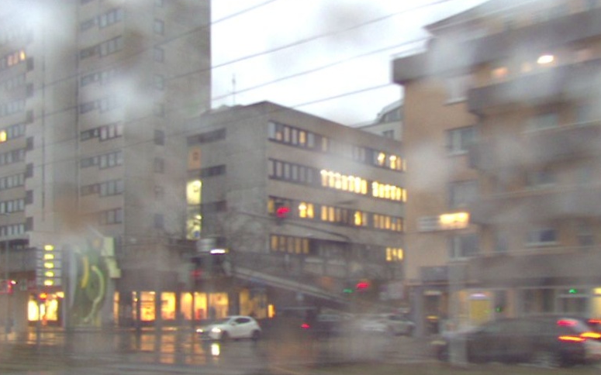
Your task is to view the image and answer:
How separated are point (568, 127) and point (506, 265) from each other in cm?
704

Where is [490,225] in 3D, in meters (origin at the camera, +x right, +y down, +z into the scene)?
(9.49, 1.93, 39.34)

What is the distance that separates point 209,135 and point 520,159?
45.7m

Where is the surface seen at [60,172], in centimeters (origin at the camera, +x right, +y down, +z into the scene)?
(-2456, -149, 7887)

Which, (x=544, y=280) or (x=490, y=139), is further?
(x=490, y=139)

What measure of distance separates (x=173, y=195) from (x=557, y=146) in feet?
161

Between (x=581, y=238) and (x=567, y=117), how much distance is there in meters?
5.66

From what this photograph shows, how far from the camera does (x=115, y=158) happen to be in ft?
248

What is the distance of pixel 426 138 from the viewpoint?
141 feet

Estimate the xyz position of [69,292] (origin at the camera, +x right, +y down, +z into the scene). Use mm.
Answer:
(-18280, 7994, 59824)

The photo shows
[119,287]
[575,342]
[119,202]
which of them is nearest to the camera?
[575,342]

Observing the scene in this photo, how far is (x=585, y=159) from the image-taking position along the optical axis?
37.4 m

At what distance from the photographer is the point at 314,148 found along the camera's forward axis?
80325mm

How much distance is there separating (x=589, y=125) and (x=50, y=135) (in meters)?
56.9

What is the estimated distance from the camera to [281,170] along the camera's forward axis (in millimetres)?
75658

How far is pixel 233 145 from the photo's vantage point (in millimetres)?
76652

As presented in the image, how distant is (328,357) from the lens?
66.5 feet

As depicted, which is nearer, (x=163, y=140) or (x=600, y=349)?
(x=600, y=349)

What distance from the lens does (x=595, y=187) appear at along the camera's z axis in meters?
36.9

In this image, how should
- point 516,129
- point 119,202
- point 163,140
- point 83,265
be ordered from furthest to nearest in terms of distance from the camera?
point 163,140 > point 119,202 > point 83,265 > point 516,129

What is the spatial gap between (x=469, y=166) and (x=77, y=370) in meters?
24.0

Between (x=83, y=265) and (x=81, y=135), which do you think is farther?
(x=81, y=135)

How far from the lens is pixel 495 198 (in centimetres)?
4007
